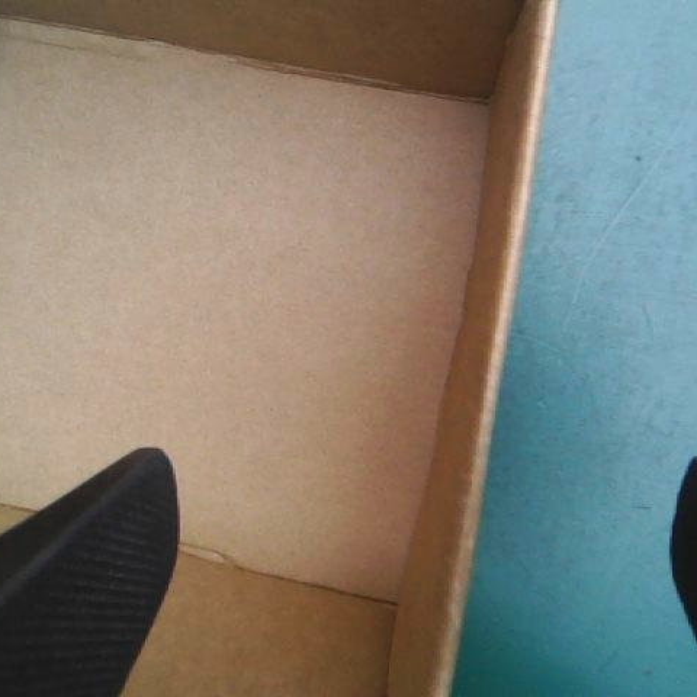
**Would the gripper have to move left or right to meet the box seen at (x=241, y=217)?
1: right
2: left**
2: left

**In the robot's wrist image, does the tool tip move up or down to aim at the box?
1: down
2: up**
2: up

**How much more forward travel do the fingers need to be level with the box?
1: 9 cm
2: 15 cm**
2: 15 cm

